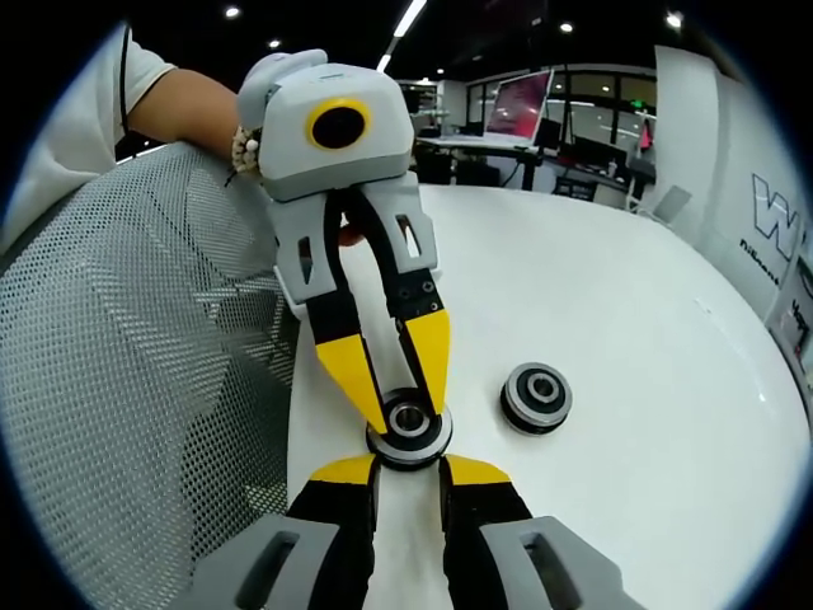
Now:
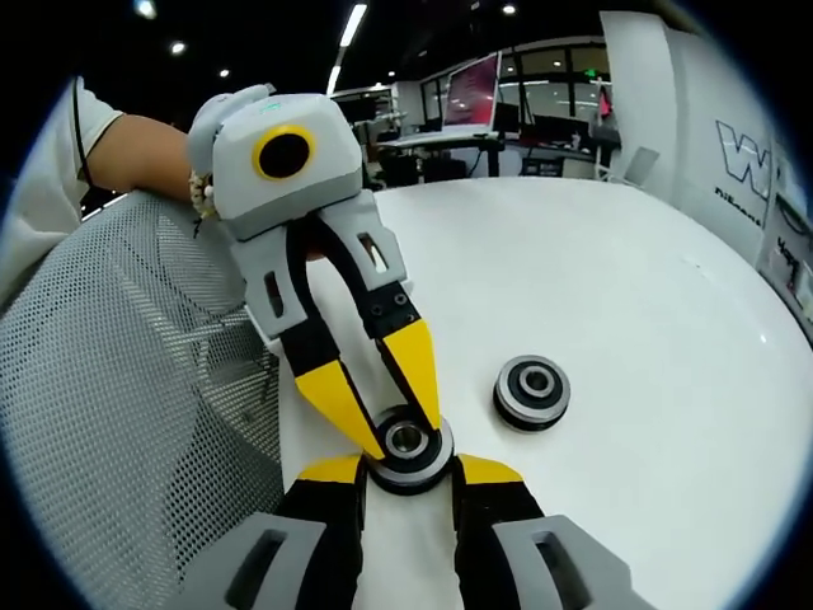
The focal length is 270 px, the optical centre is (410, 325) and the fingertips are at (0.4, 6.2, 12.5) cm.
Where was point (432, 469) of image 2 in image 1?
[428, 451]
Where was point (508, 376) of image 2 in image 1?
[518, 379]
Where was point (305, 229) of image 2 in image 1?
[345, 202]
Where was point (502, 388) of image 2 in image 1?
[510, 388]
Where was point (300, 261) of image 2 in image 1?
[335, 232]
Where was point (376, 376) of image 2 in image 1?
[389, 358]
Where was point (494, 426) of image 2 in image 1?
[497, 422]
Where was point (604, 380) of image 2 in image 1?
[603, 399]
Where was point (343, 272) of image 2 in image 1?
[376, 250]
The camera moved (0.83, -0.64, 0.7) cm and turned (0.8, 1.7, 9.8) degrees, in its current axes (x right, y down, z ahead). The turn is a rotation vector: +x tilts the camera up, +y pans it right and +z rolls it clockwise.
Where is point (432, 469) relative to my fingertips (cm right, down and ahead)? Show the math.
In image 1: (428, 451)
Lens distortion: too large to triangulate
Estimated depth: about 10.4 cm
Right of the camera: about 0.9 cm
Down from the camera: about 6.2 cm
Offset = (right, down, depth) - fingertips = (0.9, 6.2, 10.4) - (0.4, 6.2, 12.5) = (0.5, 0.0, -2.1) cm
Is that point where the fingertips would close? yes
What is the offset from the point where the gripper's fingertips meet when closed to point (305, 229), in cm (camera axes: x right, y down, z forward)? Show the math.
In image 1: (345, 202)
Lens distortion: too large to triangulate
Estimated depth: about 13.2 cm
Right of the camera: about -5.7 cm
Down from the camera: about -5.2 cm
Offset = (right, down, depth) - fingertips = (-5.7, -5.2, 13.2) - (0.4, 6.2, 12.5) = (-6.1, -11.4, 0.7) cm
Is that point where the fingertips would close? no
